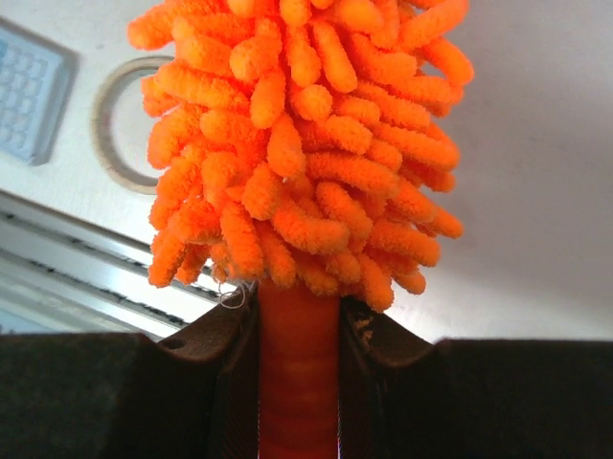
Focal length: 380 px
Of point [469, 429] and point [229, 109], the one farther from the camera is point [229, 109].
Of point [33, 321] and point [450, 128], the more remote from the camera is point [33, 321].
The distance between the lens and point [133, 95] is 0.263 m.
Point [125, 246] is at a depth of 0.283 m.
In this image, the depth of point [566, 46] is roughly 0.221 m.
